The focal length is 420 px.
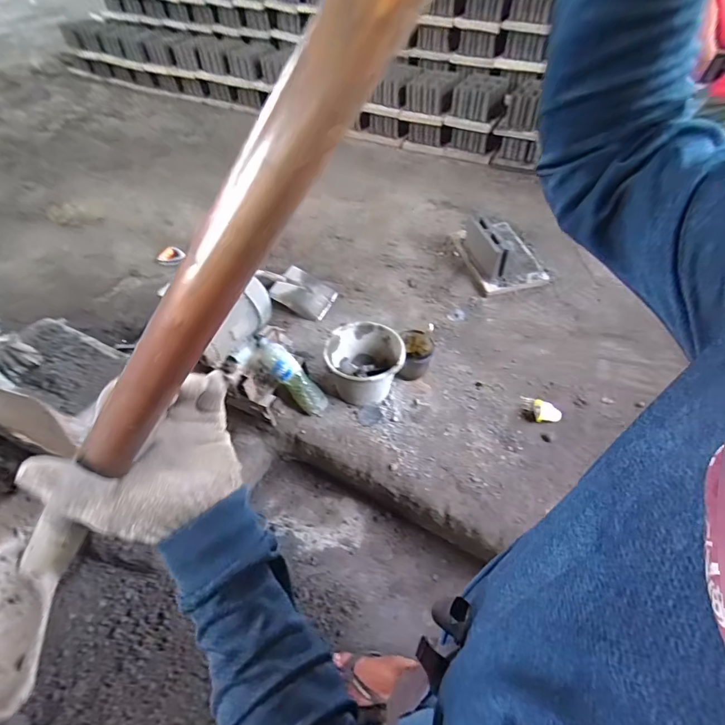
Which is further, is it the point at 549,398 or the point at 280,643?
the point at 549,398

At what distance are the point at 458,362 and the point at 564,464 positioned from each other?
48.7 centimetres

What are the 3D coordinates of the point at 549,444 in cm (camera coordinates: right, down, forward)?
(58.2, 25.5, 130.7)

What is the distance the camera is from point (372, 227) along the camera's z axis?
7.010 ft

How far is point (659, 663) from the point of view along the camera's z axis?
15.0 cm

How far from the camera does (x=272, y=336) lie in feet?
4.65

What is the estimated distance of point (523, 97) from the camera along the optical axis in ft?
7.05

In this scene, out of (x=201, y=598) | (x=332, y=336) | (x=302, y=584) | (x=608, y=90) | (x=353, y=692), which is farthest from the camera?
(x=332, y=336)

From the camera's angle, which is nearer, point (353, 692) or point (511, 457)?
point (353, 692)

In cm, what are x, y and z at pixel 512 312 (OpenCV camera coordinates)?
(60.9, -20.5, 170.2)

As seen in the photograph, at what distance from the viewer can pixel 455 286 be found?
1811mm

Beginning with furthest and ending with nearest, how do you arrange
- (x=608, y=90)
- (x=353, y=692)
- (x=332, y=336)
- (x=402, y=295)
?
1. (x=402, y=295)
2. (x=332, y=336)
3. (x=353, y=692)
4. (x=608, y=90)

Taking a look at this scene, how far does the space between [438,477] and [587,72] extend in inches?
42.88

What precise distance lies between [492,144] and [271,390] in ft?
6.23

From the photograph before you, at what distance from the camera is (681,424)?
23.3cm

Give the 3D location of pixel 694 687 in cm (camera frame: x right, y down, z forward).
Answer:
(10.9, 10.7, 13.7)

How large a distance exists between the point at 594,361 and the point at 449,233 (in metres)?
0.89

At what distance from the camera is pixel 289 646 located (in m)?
0.33

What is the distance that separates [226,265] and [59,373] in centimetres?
115.9

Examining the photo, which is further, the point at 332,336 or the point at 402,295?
the point at 402,295

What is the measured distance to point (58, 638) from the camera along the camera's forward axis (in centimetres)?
106.8

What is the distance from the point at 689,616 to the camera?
0.15 meters

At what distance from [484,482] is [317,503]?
547 mm
